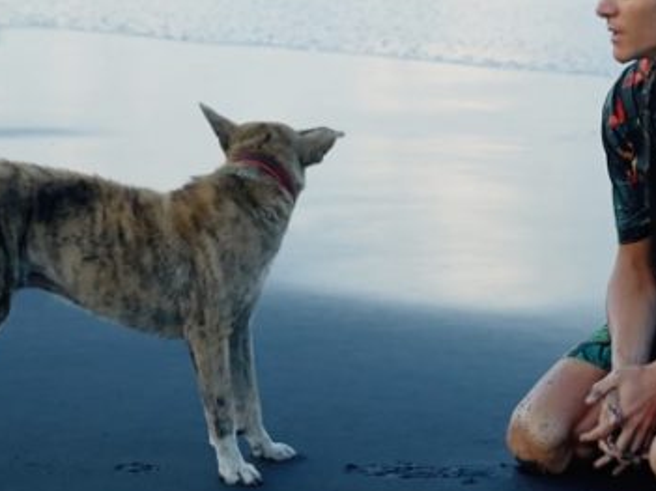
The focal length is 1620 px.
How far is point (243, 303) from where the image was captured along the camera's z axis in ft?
13.8

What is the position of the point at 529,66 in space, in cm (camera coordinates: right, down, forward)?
(144, -128, 1151)

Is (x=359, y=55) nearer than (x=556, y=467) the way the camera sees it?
No

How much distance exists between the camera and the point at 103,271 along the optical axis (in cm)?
416

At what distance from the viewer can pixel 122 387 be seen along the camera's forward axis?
16.0 ft

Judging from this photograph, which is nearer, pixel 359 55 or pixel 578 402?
pixel 578 402

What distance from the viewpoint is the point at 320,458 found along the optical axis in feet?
14.2

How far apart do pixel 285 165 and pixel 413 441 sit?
836mm

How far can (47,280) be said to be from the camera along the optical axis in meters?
4.22

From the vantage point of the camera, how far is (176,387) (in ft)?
16.1

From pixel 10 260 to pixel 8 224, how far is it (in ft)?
0.31

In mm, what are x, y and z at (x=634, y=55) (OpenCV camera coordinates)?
(750, -466, 3925)

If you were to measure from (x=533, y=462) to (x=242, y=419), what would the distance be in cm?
78

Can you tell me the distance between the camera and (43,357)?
5.15m

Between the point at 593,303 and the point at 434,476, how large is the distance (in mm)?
1831

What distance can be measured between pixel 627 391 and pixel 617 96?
79 cm

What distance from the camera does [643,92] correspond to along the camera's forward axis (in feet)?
13.7

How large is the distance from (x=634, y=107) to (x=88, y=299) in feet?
4.92

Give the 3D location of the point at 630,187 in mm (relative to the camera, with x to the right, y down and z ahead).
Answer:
(804, -153, 4270)

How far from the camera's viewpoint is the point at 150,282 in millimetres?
4174
